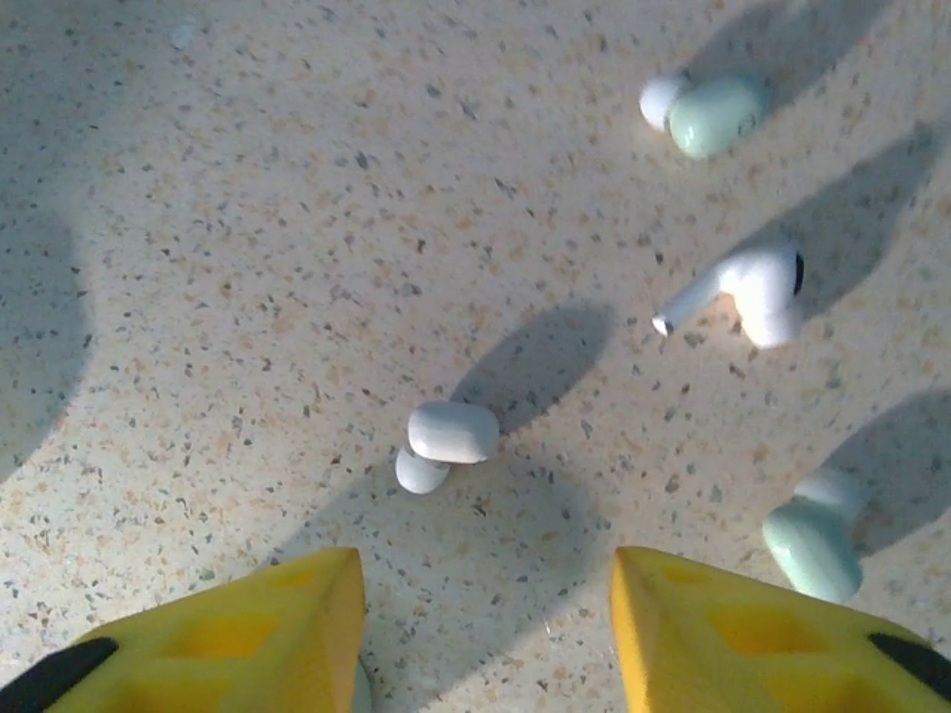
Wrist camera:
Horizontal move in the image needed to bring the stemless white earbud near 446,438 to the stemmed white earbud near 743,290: right.
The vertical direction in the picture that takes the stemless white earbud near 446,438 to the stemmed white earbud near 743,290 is up.
